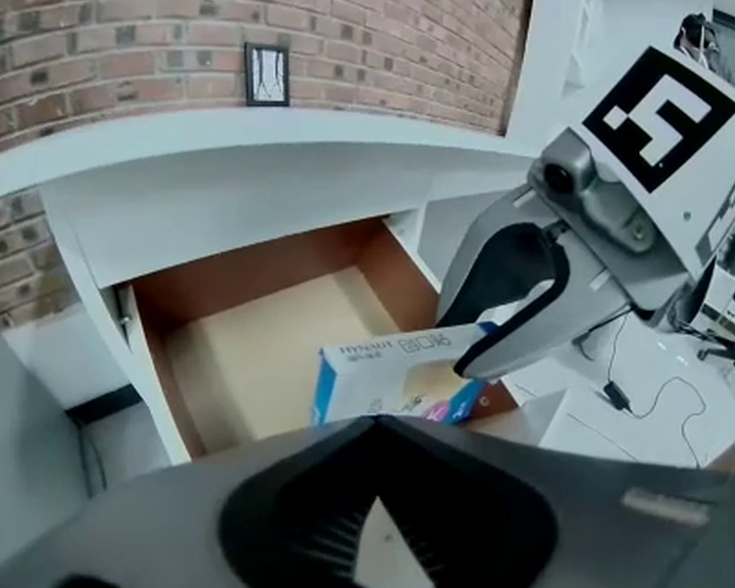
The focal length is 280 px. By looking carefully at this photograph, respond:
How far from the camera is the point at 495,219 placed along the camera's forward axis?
0.166m

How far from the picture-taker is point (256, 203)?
0.182 metres

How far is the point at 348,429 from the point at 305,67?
33.06 inches

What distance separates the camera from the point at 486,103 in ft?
3.959

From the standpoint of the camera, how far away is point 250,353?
299mm

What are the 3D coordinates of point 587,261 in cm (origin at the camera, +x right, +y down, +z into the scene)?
(11.1, -1.6, 11.9)

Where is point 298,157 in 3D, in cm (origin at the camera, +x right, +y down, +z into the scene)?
(-4.9, -9.7, 18.1)

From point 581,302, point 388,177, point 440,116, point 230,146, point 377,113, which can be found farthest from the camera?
point 440,116

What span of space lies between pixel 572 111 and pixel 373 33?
1.779 metres

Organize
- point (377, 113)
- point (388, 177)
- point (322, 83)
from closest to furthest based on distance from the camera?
1. point (388, 177)
2. point (322, 83)
3. point (377, 113)

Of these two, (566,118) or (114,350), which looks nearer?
(114,350)

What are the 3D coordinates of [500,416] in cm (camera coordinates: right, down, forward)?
(15.3, 14.2, 29.0)

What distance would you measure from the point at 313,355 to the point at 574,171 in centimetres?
30.5

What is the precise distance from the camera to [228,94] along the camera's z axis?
52.7cm

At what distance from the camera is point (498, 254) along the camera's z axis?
175 millimetres

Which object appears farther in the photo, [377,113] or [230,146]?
[377,113]

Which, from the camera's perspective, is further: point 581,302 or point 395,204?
point 395,204

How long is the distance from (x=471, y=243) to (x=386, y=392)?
0.363ft

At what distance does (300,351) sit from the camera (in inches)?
12.75

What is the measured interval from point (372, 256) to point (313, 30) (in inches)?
26.66

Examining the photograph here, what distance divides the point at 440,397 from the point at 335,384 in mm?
89

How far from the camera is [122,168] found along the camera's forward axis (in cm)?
11.3

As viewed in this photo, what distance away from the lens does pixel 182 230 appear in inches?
6.25
